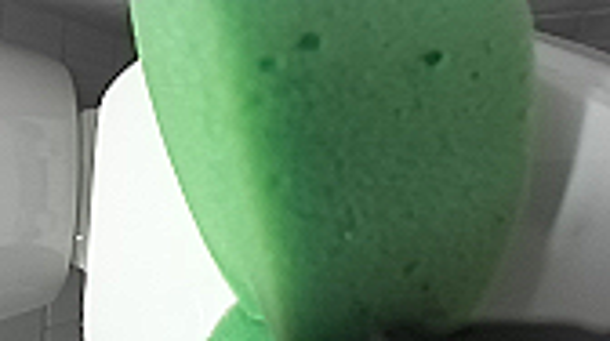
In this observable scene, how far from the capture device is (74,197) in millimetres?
398

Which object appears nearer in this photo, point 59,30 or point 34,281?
point 34,281

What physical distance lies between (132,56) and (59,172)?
0.313 m

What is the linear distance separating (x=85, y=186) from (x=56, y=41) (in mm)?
266

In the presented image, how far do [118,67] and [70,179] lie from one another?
27.0 centimetres

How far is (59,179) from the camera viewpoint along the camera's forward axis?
0.383 m

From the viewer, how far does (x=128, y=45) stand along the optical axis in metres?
0.580

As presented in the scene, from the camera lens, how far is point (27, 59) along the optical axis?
370 mm

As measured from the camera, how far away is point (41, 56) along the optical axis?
0.394 metres

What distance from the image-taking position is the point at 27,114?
35.8 cm

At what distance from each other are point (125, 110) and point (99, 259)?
153 mm

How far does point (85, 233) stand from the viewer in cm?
42.3

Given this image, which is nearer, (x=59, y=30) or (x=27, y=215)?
(x=27, y=215)

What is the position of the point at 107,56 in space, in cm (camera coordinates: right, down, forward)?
(-33.1, -20.5, 55.2)

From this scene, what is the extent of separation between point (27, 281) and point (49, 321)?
0.852ft

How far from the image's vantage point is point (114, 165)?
28.8cm

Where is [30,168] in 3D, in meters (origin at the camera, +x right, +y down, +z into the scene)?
(-0.307, -0.005, 0.364)

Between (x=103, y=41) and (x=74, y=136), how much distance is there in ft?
0.813

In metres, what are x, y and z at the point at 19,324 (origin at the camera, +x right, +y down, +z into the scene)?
(-0.476, 0.261, 0.541)

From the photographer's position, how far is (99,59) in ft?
1.793

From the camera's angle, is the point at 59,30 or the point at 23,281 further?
the point at 59,30
